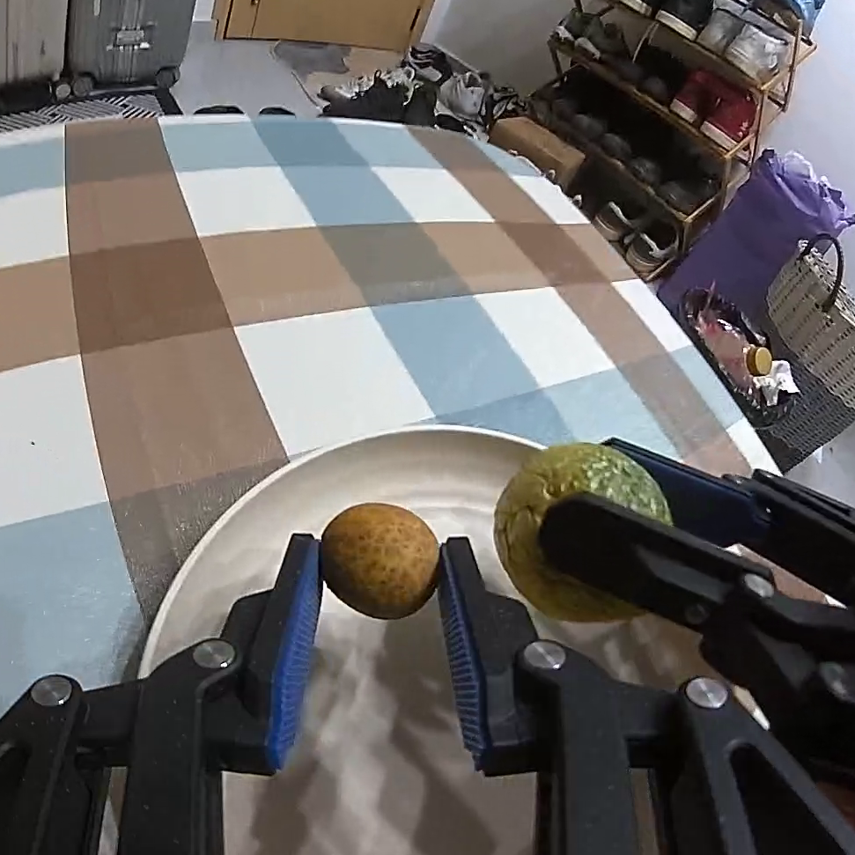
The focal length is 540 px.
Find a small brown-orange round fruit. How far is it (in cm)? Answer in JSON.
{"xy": [381, 573], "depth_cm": 11.2}
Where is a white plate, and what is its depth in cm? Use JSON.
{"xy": [254, 527], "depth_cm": 14.8}
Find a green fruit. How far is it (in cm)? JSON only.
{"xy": [597, 475], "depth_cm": 12.7}
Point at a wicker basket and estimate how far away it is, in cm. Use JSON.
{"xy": [826, 334], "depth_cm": 71.0}
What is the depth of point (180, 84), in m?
1.341
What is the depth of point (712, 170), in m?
1.171
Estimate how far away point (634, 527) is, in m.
0.099
